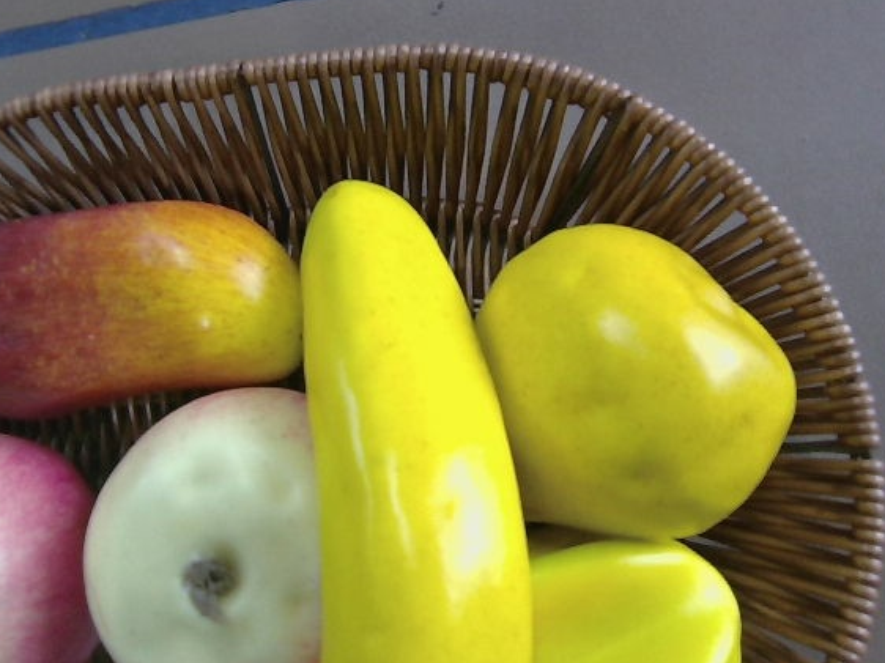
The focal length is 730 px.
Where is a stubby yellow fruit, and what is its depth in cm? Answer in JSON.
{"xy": [646, 391], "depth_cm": 14.9}
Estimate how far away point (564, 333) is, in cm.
15.7
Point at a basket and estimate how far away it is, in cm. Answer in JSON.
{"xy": [509, 147], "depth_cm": 21.3}
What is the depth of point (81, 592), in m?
0.19
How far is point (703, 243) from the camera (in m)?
0.20
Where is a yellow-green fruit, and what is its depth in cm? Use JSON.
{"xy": [629, 611], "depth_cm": 16.0}
